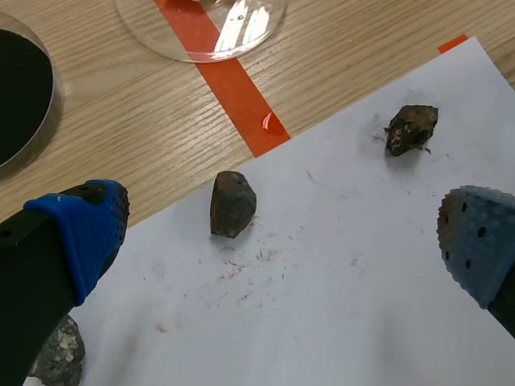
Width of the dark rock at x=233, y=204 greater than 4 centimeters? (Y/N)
N
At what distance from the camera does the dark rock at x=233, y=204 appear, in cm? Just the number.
16.0
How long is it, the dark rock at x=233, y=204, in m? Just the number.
0.028
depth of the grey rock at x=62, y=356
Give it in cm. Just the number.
14.3
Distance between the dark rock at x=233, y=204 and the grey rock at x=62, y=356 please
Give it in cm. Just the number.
8.4
